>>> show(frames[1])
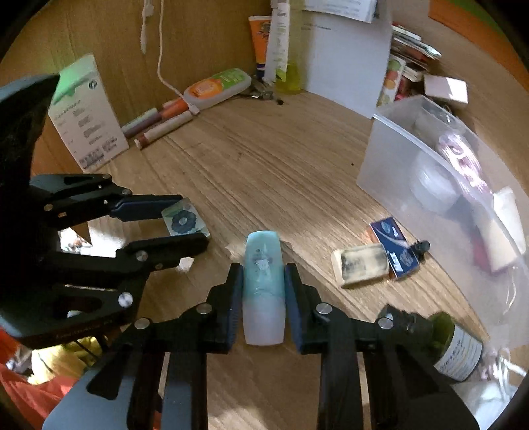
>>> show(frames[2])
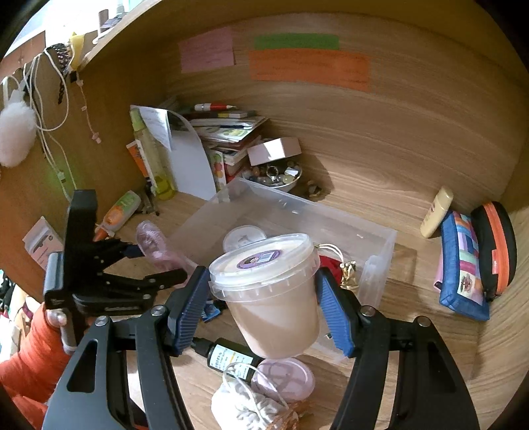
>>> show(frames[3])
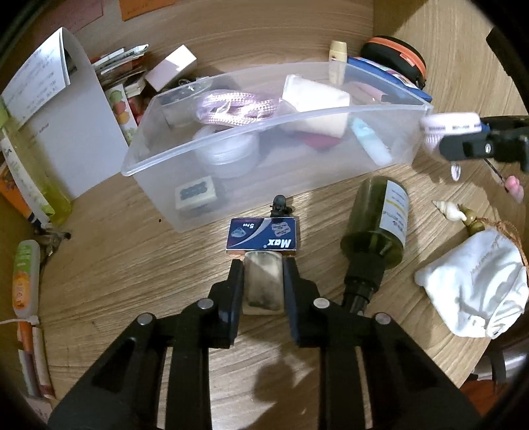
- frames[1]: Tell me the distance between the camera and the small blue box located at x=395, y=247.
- It's about 12 cm away.
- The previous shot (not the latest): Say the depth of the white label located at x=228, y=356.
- About 17 cm.
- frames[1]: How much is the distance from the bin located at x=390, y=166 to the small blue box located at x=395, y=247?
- Roughly 6 cm.
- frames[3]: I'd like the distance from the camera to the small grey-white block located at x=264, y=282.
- It's 12 cm away.
